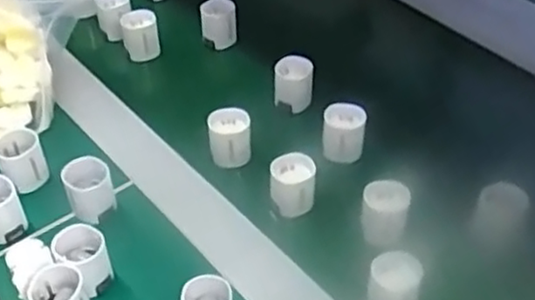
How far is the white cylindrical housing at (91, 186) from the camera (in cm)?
46.1
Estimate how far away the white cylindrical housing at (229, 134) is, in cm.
51.2
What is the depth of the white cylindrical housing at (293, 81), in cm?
55.9
